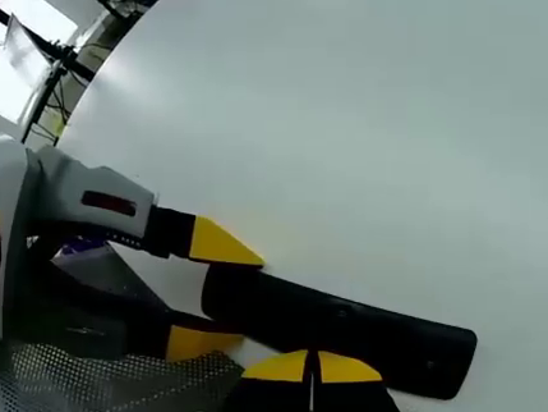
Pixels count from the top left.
the remote seen at (345, 329) camera depth: 11.4 cm
nearest pick (the point at (484, 140), the point at (256, 46)): The point at (484, 140)
3D distance between the point at (319, 375) and the remote seen at (345, 329): 4.0 cm
depth reading for the point at (194, 328): 12.5 cm
camera range to the point at (111, 195): 10.3 cm
depth to the point at (378, 201): 13.8 cm
which farther the point at (116, 37) vs the point at (319, 375): The point at (116, 37)
distance from the point at (484, 140) to the point at (111, 195): 19.7 cm
